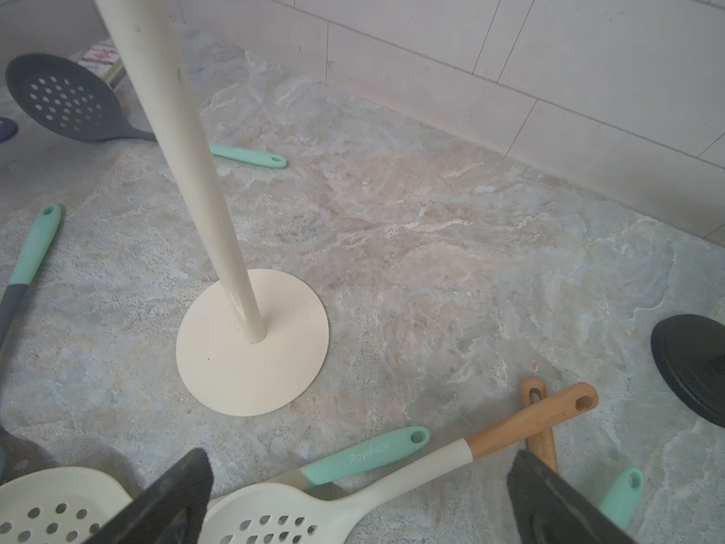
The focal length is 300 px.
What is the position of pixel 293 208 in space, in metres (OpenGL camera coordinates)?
(-0.088, 0.074, -0.389)

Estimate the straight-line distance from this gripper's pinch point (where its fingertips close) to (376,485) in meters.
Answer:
0.18

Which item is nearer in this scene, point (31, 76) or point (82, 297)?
point (82, 297)

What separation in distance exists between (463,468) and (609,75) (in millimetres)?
468

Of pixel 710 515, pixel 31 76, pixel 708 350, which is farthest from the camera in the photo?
pixel 31 76

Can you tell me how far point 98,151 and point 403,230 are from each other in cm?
41.7

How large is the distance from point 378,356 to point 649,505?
262 mm

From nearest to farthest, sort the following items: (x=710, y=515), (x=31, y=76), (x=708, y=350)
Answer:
(x=710, y=515)
(x=708, y=350)
(x=31, y=76)

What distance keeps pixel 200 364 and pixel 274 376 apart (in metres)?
0.07

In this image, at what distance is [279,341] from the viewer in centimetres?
29.8

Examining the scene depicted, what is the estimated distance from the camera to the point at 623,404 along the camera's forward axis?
304 millimetres

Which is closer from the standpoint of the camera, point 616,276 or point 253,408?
point 253,408

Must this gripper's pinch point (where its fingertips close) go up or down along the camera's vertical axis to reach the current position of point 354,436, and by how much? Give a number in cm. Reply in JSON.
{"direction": "down", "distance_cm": 8.0}

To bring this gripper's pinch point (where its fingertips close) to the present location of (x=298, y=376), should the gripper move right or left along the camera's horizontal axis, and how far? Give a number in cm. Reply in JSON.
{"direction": "left", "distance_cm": 6.0}

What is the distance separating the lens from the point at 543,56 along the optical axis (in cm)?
41.2

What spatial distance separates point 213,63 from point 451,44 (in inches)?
15.62

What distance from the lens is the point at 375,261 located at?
14.18 inches

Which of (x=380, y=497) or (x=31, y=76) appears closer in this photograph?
(x=380, y=497)

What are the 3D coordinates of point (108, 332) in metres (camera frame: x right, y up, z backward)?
(-0.243, -0.054, -0.284)

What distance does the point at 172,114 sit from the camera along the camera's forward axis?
0.12 meters

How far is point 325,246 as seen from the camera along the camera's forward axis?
0.36 metres

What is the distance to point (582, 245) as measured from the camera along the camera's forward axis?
1.351 feet

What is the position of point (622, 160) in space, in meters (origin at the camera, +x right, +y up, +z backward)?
(0.375, 0.149, -0.456)

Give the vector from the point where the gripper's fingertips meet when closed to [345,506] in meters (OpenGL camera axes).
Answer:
(-0.012, -0.115, -0.137)

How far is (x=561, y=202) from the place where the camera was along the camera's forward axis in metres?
0.45

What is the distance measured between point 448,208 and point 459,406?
0.24m

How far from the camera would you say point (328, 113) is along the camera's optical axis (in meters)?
0.50
